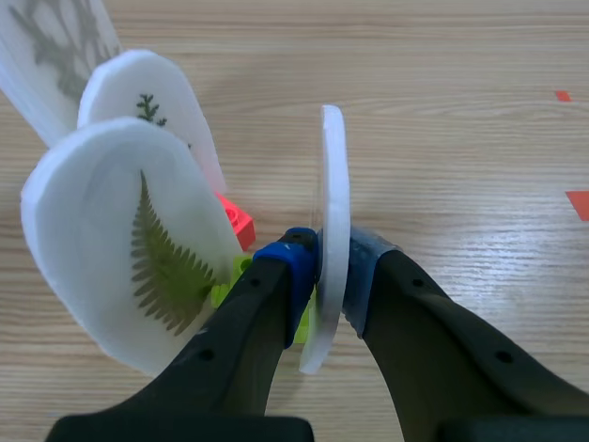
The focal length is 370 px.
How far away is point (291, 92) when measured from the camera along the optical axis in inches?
9.69

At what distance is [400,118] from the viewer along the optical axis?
0.232m

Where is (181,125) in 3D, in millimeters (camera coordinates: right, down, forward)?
(-42, -36, 140)

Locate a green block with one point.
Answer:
(226, 289)

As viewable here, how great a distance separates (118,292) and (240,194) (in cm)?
11.1

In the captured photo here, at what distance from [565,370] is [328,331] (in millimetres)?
107

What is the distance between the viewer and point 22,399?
0.148 m

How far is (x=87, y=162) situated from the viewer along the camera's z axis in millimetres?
80

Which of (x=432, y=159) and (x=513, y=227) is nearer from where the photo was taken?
(x=513, y=227)

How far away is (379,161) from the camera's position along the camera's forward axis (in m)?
0.213

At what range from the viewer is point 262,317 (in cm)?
9.7

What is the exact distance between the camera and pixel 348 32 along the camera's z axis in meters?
0.283

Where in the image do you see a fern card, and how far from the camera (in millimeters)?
[125,240], 95 millimeters

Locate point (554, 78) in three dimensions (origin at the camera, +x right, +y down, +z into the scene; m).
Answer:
(0.180, -0.098, 0.254)

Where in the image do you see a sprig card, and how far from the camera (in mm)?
(151,113), 124 mm

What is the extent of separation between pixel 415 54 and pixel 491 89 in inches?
2.34

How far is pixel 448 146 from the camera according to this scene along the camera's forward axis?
0.721ft

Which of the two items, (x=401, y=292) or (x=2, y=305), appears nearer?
(x=401, y=292)

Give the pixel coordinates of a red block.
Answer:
(236,220)

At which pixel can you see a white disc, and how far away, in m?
(333, 182), 0.113 m

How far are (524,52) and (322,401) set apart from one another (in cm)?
28.0
